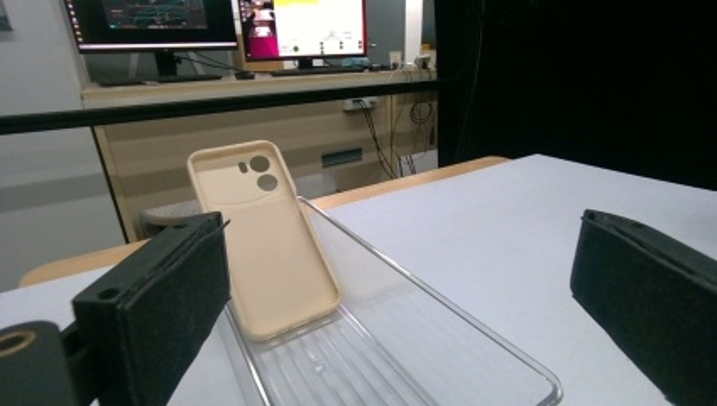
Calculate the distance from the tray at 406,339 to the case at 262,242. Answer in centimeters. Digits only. 13.6
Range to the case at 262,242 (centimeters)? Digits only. 30.0
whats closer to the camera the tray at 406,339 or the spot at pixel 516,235 tray at 406,339
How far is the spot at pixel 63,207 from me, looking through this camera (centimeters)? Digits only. 116.4
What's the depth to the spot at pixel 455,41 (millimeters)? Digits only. 1436
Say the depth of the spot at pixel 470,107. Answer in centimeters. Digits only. 150.6
